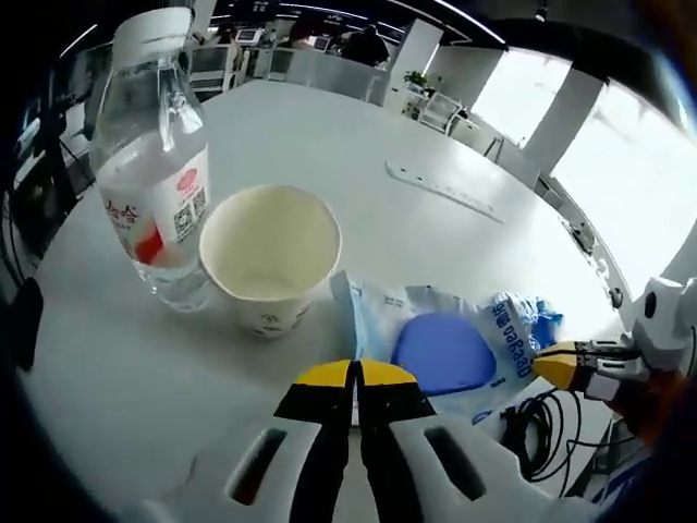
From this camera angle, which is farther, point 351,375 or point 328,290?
point 328,290

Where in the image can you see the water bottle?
(153, 163)

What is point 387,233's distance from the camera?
255 mm

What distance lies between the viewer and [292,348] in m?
0.15

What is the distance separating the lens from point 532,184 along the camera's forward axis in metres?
1.20

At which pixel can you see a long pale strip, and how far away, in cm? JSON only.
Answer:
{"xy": [441, 191], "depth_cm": 38.7}

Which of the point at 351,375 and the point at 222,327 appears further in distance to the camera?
the point at 222,327

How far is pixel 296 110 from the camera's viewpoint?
0.45 m

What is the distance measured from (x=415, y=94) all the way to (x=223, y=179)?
327.3cm

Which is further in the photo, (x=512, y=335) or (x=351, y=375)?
(x=512, y=335)

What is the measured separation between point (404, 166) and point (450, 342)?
33.8 centimetres

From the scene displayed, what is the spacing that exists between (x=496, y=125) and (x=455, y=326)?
4002 millimetres

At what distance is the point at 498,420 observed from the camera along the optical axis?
14.8cm

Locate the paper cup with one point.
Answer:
(270, 256)

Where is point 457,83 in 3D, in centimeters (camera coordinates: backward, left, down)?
(-355.1, -223.6, -384.6)

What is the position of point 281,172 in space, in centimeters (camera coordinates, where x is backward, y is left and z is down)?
(-26.6, 9.3, -11.0)

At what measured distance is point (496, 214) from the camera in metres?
0.44

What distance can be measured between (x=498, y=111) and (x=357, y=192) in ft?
13.29

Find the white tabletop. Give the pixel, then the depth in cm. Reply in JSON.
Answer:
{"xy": [359, 142], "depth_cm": 41.0}

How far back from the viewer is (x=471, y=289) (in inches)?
9.71

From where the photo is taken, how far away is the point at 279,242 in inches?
5.43
